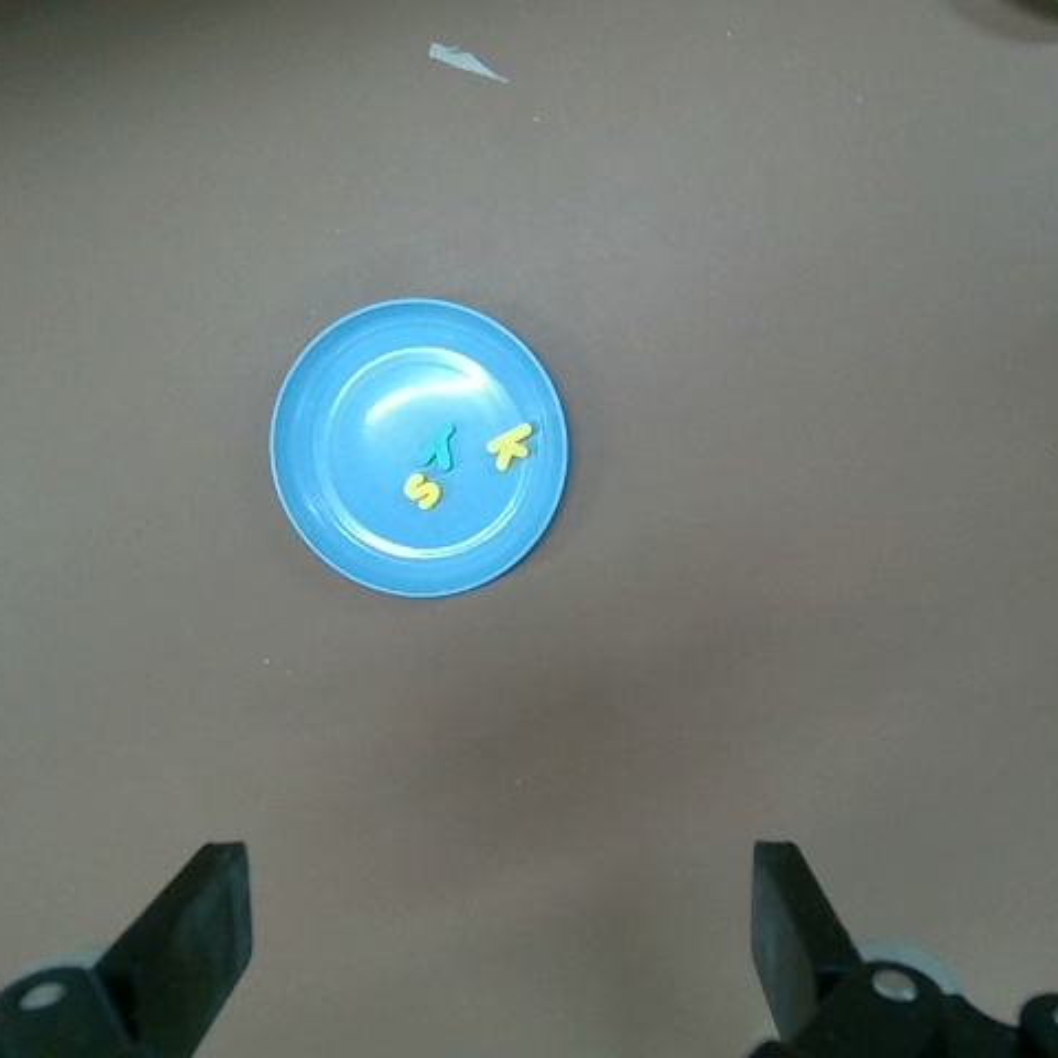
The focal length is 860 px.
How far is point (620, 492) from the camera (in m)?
0.60
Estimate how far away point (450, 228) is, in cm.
57.3
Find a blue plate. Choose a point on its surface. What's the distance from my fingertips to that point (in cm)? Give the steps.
Where the fingertips would meet: at (504, 861), depth ≈ 16.4 cm
Blue plate: at (422, 452), depth ≈ 58.5 cm
Forward = object depth - fingertip depth = 58.5 - 16.4 = 42.1 cm
Right of the fingertips ≈ -8.3 cm
Down from the fingertips ≈ -12.1 cm
Straight-line distance = sqrt(forward^2 + right^2 + down^2) = sqrt(42.1^2 + (-8.3)^2 + (-12.1)^2) = 44.6 cm
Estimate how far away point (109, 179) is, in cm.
56.4
